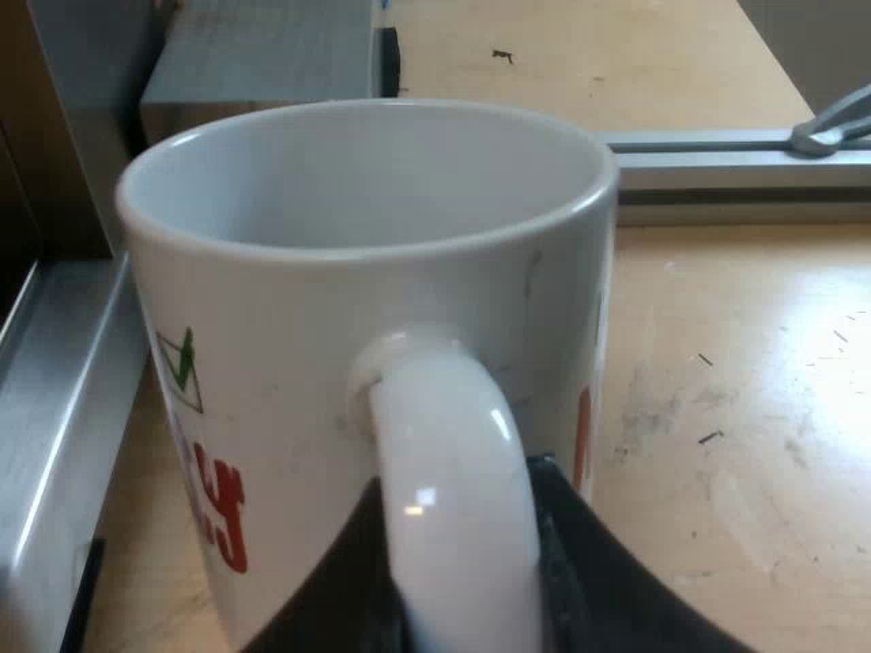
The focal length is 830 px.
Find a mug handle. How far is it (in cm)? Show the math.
Pixel: (455, 476)
Edges: (385, 505), (529, 484)
Size in the image = sqrt((529 - 385)^2 + (505 - 484)^2) = 146 px
Real size ≈ 1.6 cm
Distance = focal length * real size / size in the image = 830 * 1.6 / 146 = 9.1 cm
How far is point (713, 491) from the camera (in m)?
0.26
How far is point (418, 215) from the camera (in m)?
0.17
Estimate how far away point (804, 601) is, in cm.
23.7
